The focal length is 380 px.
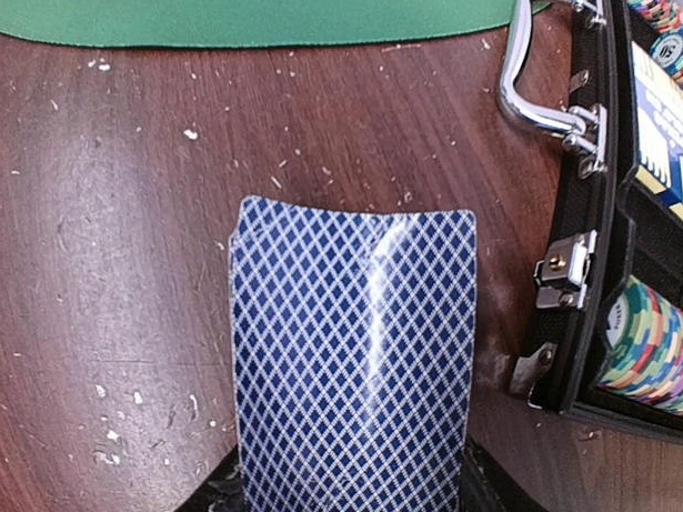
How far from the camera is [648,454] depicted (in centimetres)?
13.3

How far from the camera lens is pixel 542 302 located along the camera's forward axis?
0.385 feet

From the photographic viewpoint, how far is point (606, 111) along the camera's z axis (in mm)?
115

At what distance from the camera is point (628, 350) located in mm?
86

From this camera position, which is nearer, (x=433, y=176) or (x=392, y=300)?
(x=392, y=300)

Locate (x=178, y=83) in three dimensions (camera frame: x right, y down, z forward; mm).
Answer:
(-58, -61, 117)

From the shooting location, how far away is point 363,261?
8.5cm

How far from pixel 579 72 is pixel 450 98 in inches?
3.07

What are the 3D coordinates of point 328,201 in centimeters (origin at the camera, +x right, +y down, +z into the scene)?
(-0.4, -1.7, 12.0)

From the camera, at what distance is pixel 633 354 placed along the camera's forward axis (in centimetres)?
8.6

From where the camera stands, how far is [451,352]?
82 millimetres

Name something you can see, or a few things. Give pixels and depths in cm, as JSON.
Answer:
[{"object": "chips", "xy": [652, 349], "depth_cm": 8.6}]

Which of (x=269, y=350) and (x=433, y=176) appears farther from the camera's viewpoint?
(x=433, y=176)

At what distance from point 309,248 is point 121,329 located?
68 mm

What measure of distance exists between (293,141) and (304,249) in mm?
52

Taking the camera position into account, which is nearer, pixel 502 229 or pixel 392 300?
pixel 392 300

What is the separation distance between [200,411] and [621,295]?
0.137 meters

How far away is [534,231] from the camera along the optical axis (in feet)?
0.439
